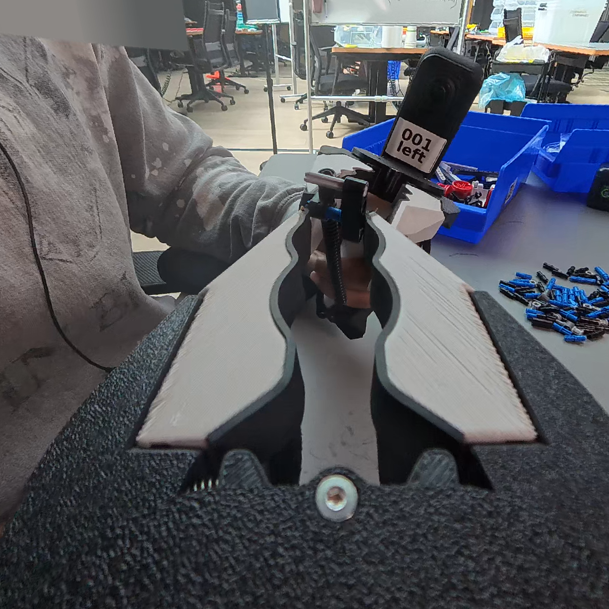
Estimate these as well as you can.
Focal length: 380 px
> Say which is nearer to the lens: the ribbed rod at column 336, row 262 or pixel column 459, row 101.
The ribbed rod at column 336, row 262
> how far pixel column 462, row 159 from pixel column 29, row 288
[millimeters]
Around 659 millimeters
> What's the z-distance of pixel column 540, row 266 from the camera (millimeters)?
Around 400 millimeters
> does pixel column 464, row 430 exceed 40 millimeters in distance from the camera
Yes
> How far would I have to move to get from the ribbed rod at column 336, row 262 to pixel column 459, row 101 in a straight line (millimeters)?
Around 161 millimeters
